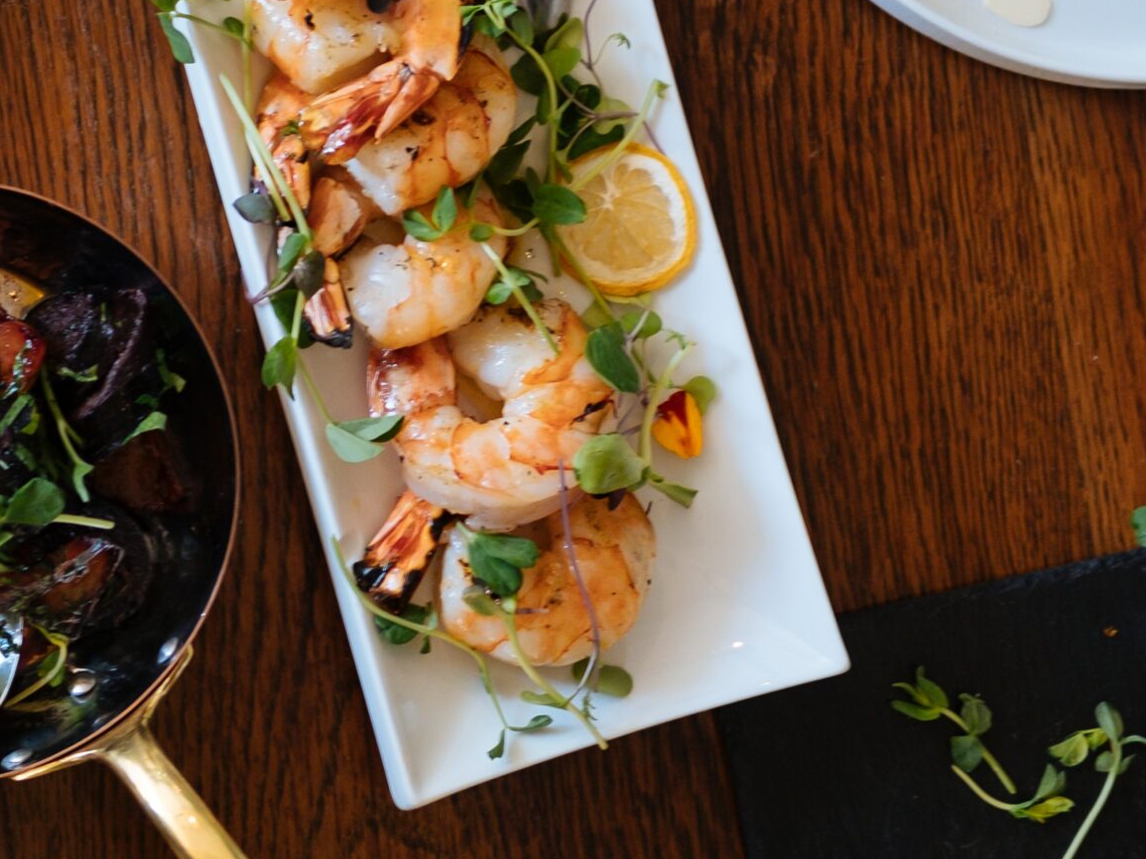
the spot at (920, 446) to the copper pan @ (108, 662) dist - 26.5 centimeters
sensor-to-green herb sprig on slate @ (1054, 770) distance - 70.3 centimeters
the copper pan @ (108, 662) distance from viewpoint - 62.7 centimeters
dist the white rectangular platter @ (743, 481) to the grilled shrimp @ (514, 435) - 8.0 centimeters
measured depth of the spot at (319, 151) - 60.8 centimeters
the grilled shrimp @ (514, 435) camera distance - 61.7 centimeters
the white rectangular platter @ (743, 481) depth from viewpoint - 65.1 centimeters
